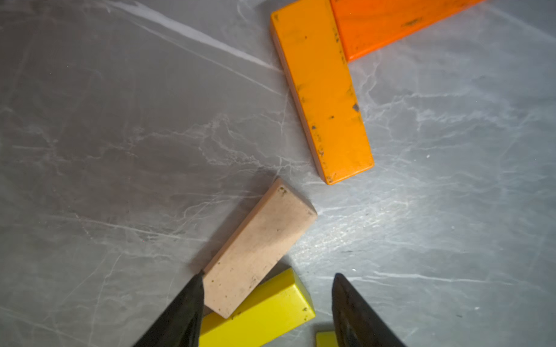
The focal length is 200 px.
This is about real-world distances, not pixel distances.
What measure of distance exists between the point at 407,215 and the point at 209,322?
14.8 centimetres

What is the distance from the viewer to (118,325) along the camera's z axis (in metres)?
0.145

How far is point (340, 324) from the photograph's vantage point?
0.277 feet

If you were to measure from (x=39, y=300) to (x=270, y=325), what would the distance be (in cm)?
16.2

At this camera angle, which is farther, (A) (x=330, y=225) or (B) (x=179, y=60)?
(A) (x=330, y=225)

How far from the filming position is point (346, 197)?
13.2 cm

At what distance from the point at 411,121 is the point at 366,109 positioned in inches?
1.13

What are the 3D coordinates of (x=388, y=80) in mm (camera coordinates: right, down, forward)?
(63, -50, 119)

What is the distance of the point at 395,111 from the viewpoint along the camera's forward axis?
123 millimetres

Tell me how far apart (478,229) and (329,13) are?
0.527 ft

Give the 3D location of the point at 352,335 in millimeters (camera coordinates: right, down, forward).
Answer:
(27, 55, 76)

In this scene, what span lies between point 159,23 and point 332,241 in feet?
0.518

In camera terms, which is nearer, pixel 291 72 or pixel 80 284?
pixel 291 72

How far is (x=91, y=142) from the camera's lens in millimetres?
115

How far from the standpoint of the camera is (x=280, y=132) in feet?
0.399

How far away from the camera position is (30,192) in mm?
120

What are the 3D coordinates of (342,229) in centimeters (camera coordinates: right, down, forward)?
(4.2, 3.4, 13.7)

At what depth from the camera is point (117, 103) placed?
112 millimetres

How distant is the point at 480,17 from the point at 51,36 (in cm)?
23.1

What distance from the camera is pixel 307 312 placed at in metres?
0.134
